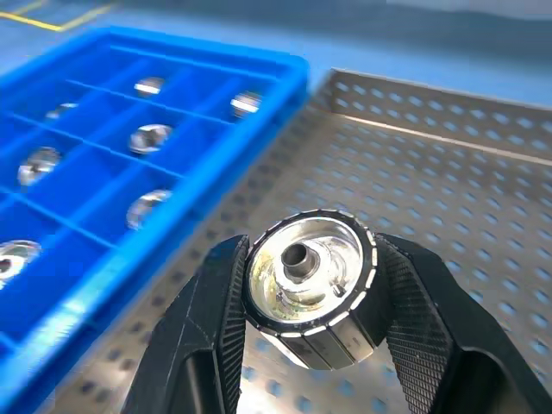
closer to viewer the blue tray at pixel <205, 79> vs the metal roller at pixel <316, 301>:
the metal roller
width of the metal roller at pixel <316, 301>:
3.3 cm
